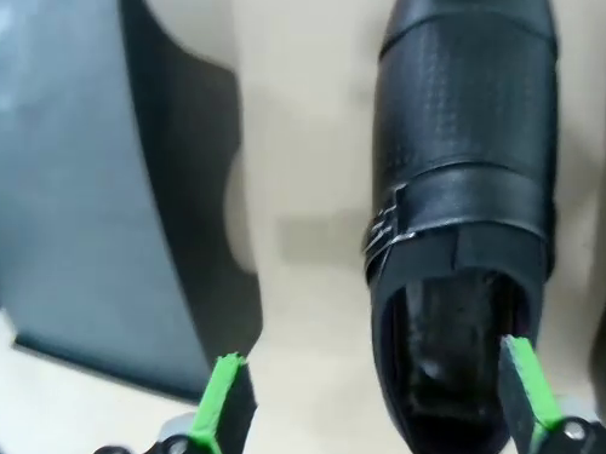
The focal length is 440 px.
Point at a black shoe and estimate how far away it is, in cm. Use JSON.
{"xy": [459, 237], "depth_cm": 15.0}
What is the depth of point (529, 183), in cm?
15.5
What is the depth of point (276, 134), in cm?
24.3
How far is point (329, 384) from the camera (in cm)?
29.0
